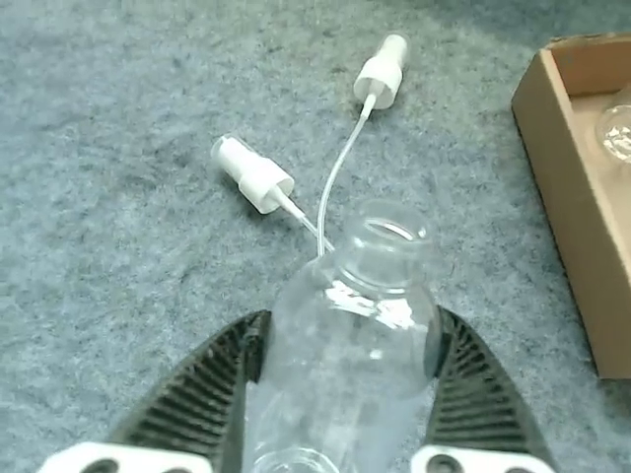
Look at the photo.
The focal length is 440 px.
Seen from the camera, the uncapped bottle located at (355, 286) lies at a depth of 120mm.
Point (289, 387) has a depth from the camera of 125mm.
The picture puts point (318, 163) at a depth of 237mm.
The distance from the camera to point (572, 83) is 239mm.
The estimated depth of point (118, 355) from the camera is 202mm.
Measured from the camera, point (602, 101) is 249mm away.
